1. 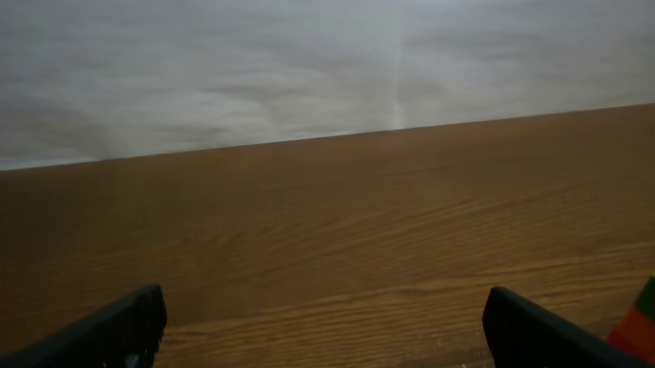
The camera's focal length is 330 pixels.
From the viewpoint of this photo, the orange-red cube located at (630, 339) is 22.1 cm away.
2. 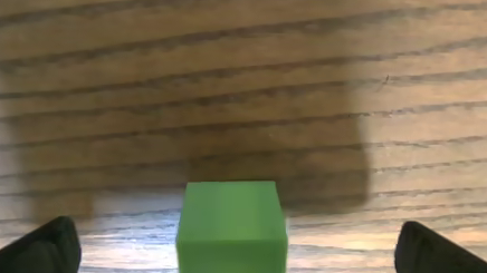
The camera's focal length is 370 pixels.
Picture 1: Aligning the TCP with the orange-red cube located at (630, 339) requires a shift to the right.
